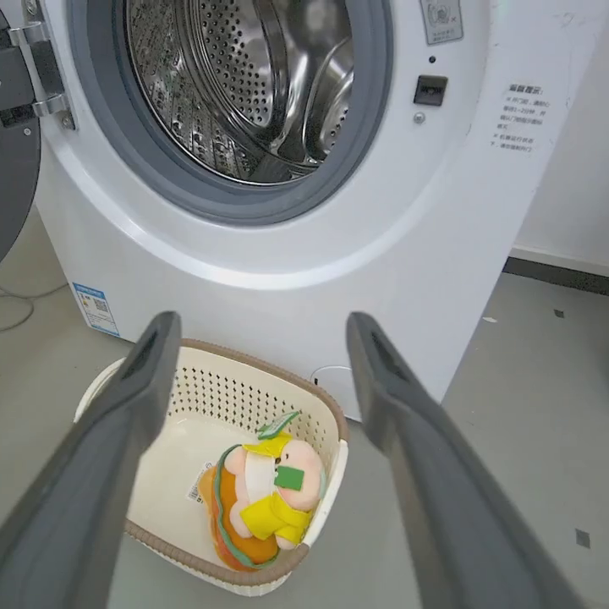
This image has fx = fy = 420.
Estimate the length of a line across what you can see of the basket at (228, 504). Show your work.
Actual size ≈ 24.8 cm
Opposite edges: (202, 579), (277, 368)
Apparent size = √((277 - 202)² + (579 - 368)²) = 224 px
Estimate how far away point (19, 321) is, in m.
0.858
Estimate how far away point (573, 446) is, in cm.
60.6
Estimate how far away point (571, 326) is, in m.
0.785
